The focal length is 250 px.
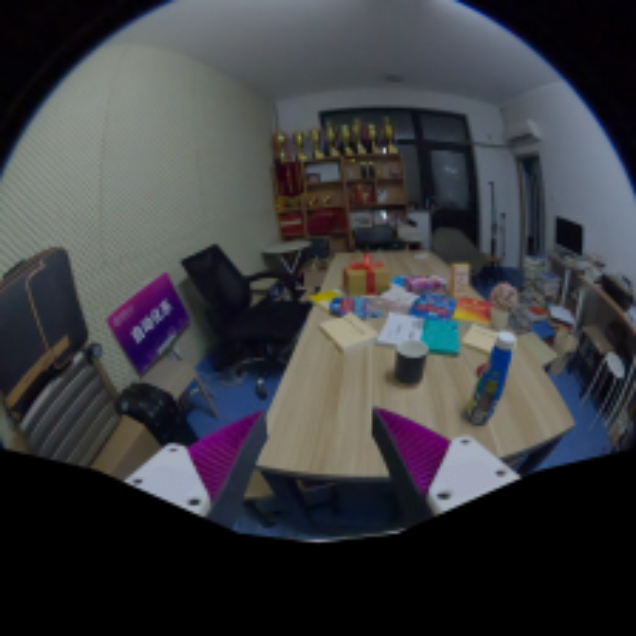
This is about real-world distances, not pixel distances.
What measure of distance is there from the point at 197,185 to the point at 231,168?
0.624m

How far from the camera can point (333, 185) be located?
3.156m

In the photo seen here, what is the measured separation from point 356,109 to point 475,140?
1.928 m

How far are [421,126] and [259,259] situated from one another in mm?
3140

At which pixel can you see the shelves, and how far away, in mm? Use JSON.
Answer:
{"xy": [342, 185], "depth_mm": 3130}

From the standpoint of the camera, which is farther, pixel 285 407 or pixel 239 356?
pixel 239 356

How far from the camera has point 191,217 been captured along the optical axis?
1646mm

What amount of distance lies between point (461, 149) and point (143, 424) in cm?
465.9

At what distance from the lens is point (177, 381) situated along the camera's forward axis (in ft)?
3.790

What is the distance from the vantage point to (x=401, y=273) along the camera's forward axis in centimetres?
141.9

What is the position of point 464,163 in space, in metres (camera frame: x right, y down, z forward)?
(2.226, -2.361, 2.749)

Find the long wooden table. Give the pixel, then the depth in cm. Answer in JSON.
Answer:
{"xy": [342, 398], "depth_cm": 58.4}

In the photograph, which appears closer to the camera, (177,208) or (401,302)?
(401,302)

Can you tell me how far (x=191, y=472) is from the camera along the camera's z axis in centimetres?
7.4

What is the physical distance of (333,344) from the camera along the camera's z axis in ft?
2.668

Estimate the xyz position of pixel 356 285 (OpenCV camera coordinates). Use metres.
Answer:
(0.165, -0.141, 1.105)

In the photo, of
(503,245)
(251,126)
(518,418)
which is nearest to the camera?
(518,418)

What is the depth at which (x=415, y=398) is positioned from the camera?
548 mm

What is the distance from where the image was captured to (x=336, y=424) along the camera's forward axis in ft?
1.682
